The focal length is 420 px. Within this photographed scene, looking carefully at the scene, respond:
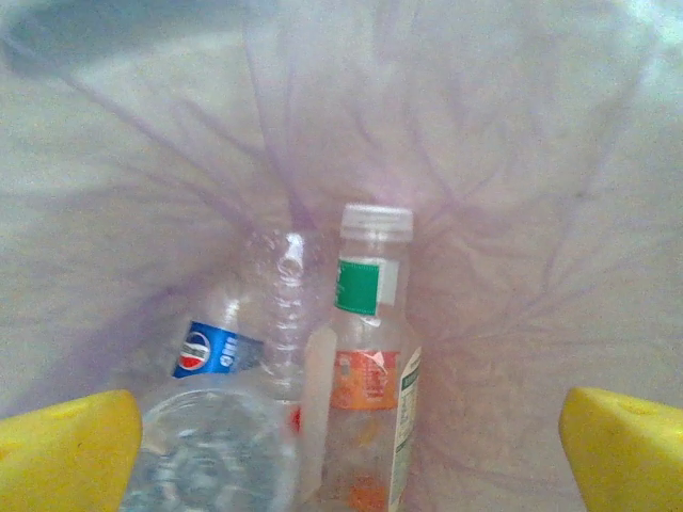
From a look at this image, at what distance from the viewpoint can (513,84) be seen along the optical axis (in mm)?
133

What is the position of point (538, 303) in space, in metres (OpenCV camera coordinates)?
(0.090, 0.022, 0.192)

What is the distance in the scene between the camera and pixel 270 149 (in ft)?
0.620

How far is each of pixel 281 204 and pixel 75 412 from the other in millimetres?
162

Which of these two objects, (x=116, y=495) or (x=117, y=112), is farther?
(x=117, y=112)

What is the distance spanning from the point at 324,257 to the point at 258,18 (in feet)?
0.486

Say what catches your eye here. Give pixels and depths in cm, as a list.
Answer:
- lilac bag liner (512, 212): 17.7 cm

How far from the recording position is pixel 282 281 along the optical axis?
26.7cm

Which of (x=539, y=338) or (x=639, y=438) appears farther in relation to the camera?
(x=539, y=338)

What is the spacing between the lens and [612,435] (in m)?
0.077

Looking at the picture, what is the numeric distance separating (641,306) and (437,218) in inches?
3.70

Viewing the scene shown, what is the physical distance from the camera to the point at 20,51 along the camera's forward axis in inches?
4.99

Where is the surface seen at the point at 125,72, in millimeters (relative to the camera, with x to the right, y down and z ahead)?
(-76, -64, 145)

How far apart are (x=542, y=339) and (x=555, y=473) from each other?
0.059 meters

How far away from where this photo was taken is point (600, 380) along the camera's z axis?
16.7 centimetres

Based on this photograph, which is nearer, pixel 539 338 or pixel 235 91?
pixel 235 91

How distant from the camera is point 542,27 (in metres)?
0.116

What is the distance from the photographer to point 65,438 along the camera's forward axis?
0.235 feet
